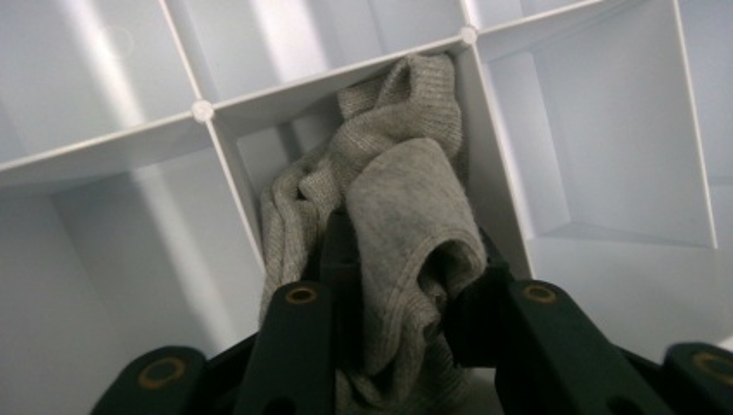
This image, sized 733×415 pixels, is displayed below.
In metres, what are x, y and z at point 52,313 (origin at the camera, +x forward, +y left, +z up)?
(0.117, 0.098, -0.033)

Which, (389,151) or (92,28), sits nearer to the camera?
(389,151)

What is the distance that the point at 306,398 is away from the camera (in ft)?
0.15

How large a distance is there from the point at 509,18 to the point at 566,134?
0.05m

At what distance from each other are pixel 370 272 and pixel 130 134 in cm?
5.1

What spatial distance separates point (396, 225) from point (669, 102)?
9.3cm

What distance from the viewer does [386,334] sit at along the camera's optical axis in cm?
6.8

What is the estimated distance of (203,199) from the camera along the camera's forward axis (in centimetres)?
12.1

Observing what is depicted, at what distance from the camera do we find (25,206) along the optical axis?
0.366ft

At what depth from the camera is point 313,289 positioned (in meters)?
0.07

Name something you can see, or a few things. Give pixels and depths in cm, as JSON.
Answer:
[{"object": "grey knitted sock", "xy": [389, 199], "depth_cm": 7.3}, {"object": "white divided tray", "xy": [121, 137], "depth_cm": 6.8}]

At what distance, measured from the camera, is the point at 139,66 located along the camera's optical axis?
0.11m

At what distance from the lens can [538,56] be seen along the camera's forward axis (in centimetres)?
14.2

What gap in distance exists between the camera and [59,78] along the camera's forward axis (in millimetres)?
108

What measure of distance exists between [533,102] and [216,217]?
0.12 m

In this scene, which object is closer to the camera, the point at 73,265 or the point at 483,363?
the point at 483,363

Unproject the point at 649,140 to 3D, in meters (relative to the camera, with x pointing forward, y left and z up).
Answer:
(0.113, -0.086, 0.020)
